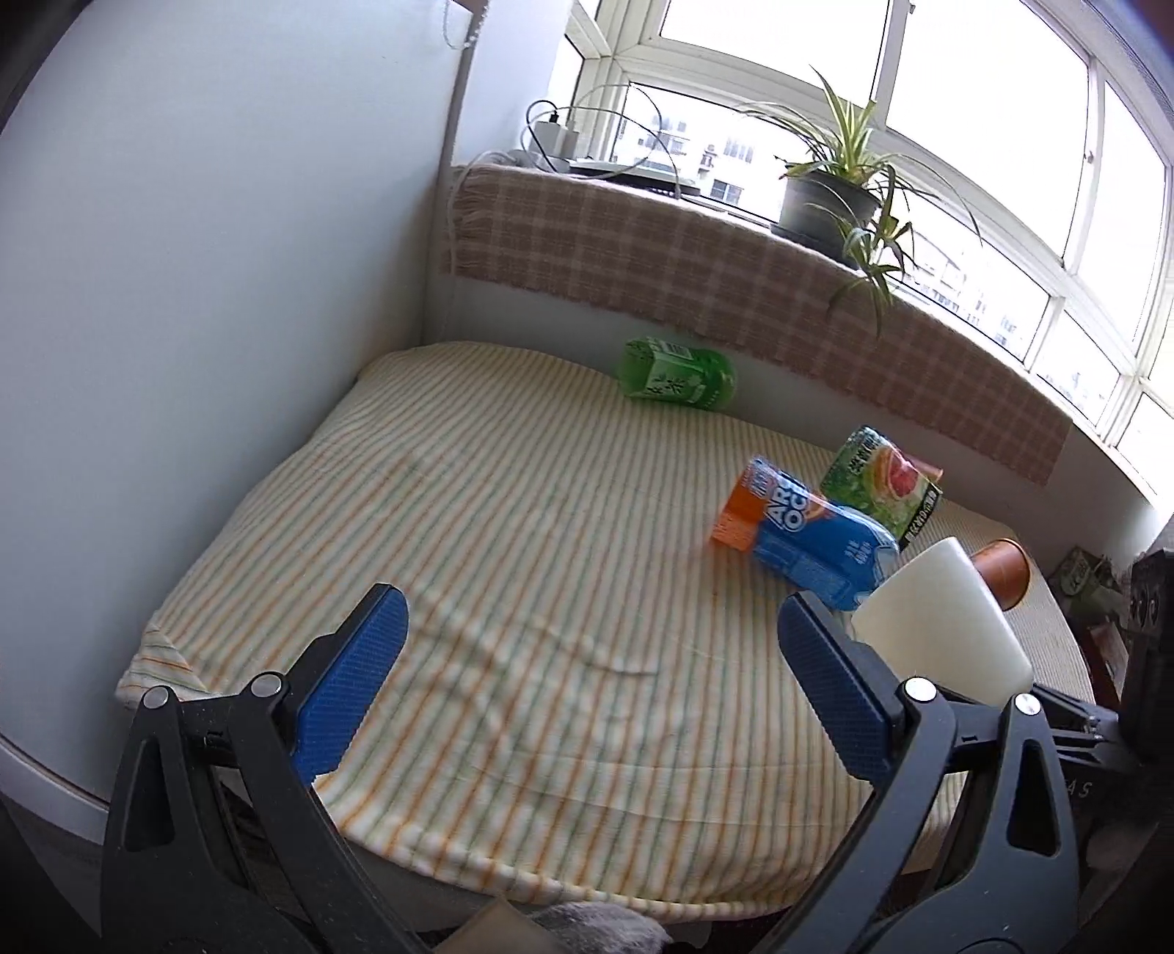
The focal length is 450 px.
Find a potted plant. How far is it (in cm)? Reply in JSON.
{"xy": [837, 191], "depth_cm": 43.5}
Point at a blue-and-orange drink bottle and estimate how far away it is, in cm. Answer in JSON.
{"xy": [800, 532], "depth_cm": 25.3}
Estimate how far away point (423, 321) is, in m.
0.510
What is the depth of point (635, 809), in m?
0.153
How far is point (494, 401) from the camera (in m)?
0.380
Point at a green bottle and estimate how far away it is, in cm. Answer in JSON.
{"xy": [679, 373], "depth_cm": 41.7}
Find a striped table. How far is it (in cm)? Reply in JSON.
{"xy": [514, 528], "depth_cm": 27.0}
